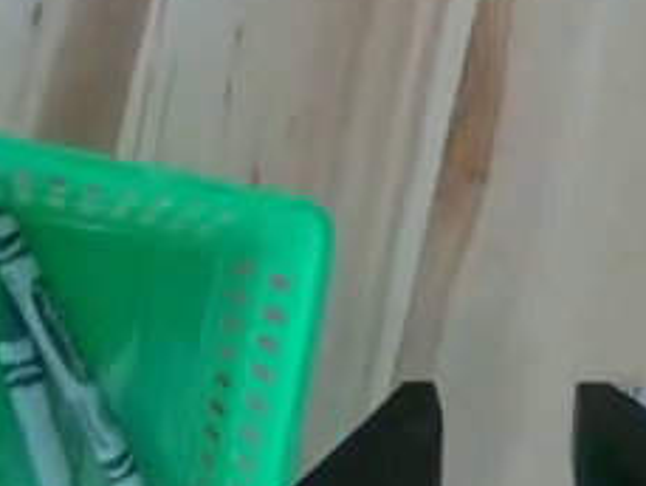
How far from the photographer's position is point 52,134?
0.238 meters

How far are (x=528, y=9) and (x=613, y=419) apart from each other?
0.204m

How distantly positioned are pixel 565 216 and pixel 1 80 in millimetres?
162

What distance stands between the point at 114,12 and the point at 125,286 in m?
0.069

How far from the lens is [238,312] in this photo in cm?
23.4

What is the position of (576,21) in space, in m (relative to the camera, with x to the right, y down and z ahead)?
(0.078, -0.068, 0.275)

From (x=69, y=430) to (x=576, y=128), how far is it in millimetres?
169

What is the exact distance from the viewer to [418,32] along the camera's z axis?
0.859 feet

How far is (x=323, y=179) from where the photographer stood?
0.845 ft

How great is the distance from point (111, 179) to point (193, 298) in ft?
0.208

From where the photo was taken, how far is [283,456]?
0.198 metres

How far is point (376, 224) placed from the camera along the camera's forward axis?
0.263 m

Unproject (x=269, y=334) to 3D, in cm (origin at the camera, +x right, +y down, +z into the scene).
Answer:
(-1.2, 2.1, 21.3)

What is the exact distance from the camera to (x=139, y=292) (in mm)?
242

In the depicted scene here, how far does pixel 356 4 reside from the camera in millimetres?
257

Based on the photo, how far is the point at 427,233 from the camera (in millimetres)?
267

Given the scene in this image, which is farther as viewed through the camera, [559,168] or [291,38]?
[559,168]

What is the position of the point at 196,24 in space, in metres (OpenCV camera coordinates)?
(-0.032, -0.057, 0.246)

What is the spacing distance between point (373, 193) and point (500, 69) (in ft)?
0.177
